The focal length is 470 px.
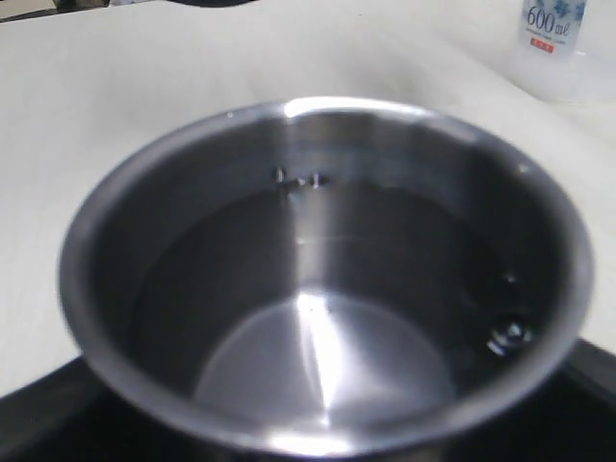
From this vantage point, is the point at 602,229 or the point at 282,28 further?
the point at 282,28

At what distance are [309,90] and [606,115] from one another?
162 millimetres

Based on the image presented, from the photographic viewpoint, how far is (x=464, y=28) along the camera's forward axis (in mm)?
361

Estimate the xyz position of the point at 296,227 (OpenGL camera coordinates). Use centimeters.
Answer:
(-0.2, -0.4, -11.7)

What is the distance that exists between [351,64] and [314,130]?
0.753 ft

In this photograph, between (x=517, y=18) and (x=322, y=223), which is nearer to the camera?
(x=322, y=223)

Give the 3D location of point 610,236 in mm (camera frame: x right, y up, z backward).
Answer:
(115, -9, -181)

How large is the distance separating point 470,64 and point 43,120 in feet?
0.863

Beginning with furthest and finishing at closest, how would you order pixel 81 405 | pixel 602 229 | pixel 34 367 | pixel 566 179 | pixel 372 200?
pixel 566 179 → pixel 602 229 → pixel 34 367 → pixel 372 200 → pixel 81 405

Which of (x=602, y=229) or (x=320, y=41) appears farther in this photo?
(x=320, y=41)

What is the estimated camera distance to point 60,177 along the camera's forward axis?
0.228m

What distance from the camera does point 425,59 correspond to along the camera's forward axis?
31.9 cm

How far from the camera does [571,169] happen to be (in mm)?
215

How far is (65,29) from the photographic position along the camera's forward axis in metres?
0.399

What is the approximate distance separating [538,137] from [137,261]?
0.213m

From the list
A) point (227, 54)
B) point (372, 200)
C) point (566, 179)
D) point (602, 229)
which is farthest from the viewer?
point (227, 54)

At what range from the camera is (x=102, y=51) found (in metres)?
0.356

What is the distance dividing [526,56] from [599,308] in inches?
6.41

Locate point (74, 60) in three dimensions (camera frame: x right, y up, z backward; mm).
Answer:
(-167, 109, -345)

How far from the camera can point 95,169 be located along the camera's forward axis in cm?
23.1

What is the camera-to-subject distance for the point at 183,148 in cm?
9.6

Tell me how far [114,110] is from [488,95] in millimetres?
218

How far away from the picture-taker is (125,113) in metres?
0.277
